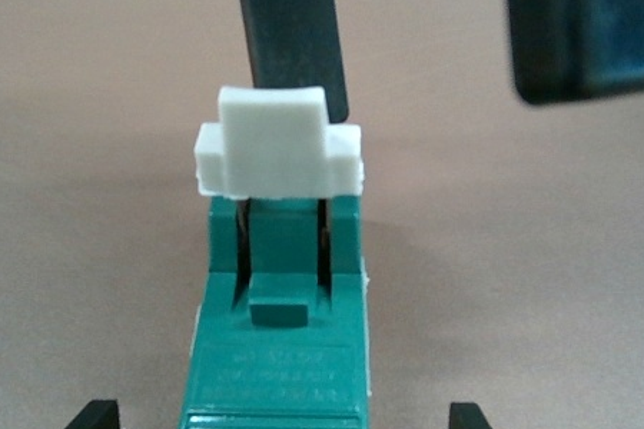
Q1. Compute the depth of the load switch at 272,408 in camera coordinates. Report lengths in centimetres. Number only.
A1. 12.4

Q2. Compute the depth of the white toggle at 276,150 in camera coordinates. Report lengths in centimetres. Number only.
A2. 13.0

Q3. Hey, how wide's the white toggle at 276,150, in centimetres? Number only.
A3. 2.7

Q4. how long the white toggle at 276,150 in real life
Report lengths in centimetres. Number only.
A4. 4.0

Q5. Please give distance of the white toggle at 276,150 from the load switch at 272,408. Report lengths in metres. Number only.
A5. 0.059

